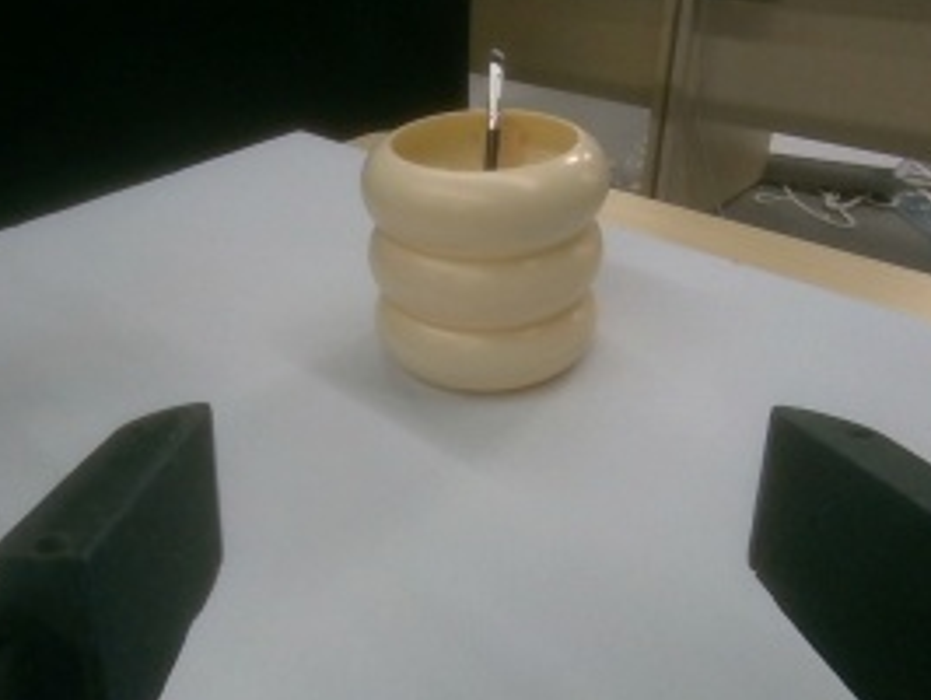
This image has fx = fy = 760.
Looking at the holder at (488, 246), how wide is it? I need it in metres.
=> roughly 0.098 m
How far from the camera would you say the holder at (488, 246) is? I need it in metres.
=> The holder at (488, 246) sits about 0.292 m away.
